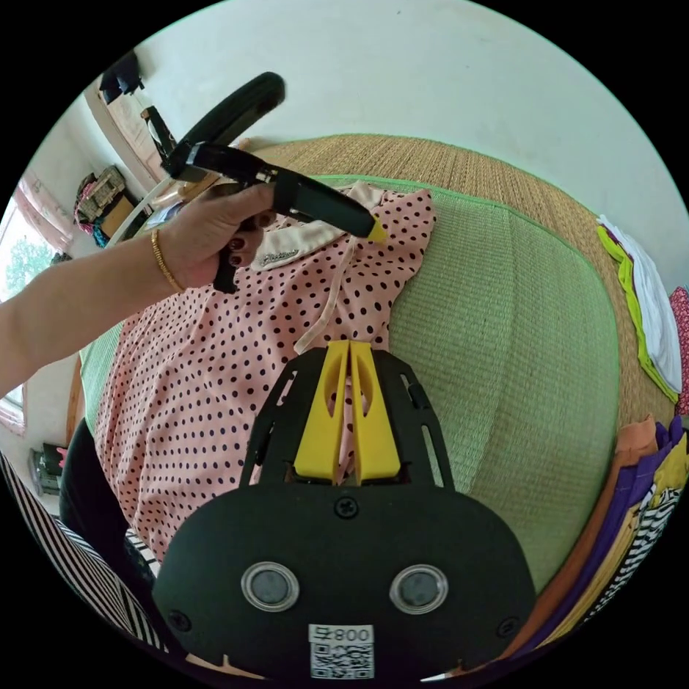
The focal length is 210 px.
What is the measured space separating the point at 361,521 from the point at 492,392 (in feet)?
0.536

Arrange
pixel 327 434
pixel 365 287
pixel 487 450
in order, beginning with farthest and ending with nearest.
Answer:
pixel 365 287 → pixel 487 450 → pixel 327 434

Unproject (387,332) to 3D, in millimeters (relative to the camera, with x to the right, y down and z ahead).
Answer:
(39, -11, 183)

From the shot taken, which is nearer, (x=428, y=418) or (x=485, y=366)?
(x=428, y=418)

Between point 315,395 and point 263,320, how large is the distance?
0.486ft

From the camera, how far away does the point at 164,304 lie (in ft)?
0.882

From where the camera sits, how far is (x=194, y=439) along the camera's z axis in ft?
0.573

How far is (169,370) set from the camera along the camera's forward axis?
0.676 feet

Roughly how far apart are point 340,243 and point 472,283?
155 millimetres

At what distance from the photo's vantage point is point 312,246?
23.3 cm

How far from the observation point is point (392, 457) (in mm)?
62

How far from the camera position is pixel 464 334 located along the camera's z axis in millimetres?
171

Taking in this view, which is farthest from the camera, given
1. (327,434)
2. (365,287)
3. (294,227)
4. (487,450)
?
(294,227)

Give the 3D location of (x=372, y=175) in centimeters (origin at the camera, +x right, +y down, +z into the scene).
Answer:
(4.8, -29.1, 28.3)

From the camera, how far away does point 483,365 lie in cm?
15.7

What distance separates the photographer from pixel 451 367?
16.3cm

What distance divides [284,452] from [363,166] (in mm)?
437

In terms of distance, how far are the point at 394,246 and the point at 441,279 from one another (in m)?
0.063

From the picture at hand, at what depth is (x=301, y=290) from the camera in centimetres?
21.3

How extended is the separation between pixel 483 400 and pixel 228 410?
0.784 ft

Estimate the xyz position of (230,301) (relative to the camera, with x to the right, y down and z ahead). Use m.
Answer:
(-0.140, -0.053, 0.227)

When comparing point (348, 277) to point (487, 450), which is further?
point (348, 277)

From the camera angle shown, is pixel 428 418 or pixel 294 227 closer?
pixel 428 418
